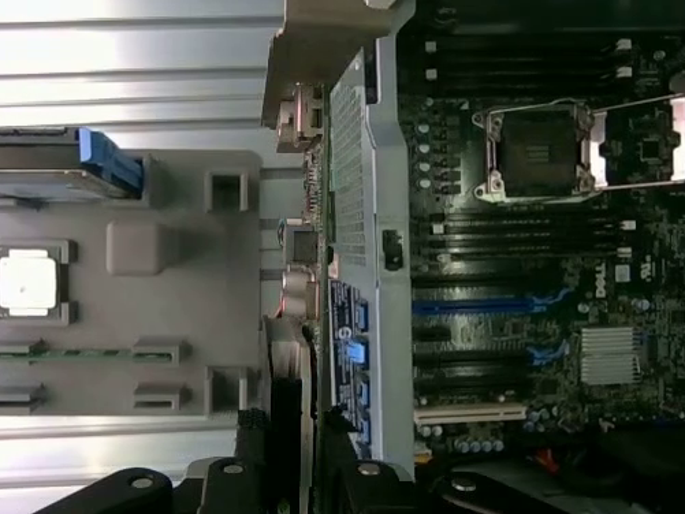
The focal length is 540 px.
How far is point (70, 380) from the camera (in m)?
0.424
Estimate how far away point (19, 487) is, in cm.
43.4
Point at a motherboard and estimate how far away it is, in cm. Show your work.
Pixel: (558, 201)
Opposite edges: (551, 34), (551, 435)
Apparent size = 435 - 34 = 401 px
True size ≈ 31.1 cm
Distance = focal length × true size / apparent size = 540 × 31.1 / 401 = 41.9 cm
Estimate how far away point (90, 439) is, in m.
0.432
